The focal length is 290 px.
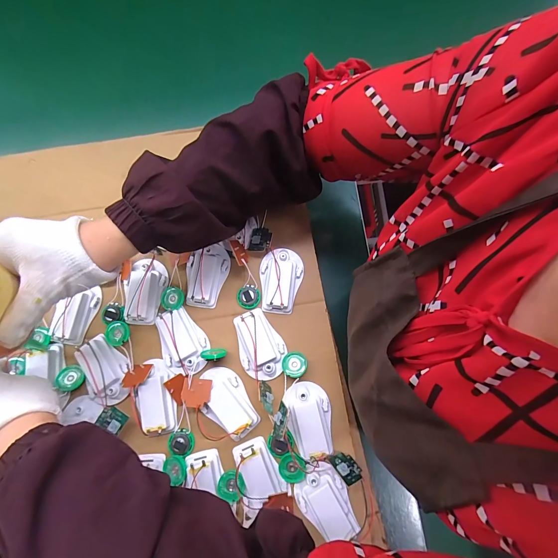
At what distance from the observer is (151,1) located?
0.44 metres

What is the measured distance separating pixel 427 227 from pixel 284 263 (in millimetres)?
176

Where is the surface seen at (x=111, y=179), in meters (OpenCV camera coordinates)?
(-0.227, -0.136, 0.393)

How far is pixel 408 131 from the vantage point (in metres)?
0.22

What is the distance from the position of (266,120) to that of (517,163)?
7.36 inches

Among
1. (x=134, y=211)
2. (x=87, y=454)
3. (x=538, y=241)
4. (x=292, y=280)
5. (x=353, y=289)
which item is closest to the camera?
(x=538, y=241)

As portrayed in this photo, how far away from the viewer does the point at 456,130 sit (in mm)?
199

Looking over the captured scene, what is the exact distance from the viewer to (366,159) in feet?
0.83

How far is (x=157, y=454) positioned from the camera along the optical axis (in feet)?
1.05

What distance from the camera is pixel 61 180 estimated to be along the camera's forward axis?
391 millimetres

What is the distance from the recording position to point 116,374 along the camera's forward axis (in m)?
0.33

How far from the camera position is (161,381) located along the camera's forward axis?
1.058ft

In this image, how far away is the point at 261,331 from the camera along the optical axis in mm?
342

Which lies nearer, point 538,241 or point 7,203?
point 538,241

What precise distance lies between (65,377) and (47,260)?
0.588 ft

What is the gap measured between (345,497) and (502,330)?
252 millimetres

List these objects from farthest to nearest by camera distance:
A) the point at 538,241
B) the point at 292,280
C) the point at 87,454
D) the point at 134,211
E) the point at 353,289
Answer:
1. the point at 292,280
2. the point at 353,289
3. the point at 134,211
4. the point at 87,454
5. the point at 538,241

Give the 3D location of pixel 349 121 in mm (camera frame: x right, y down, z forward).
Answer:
(59, -130, 240)

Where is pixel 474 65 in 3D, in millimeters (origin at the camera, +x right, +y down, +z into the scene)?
(126, -138, 187)

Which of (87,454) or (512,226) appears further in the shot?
(87,454)

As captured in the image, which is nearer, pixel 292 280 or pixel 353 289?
pixel 353 289

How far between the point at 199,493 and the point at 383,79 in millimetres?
348

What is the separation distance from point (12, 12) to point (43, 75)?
0.356ft
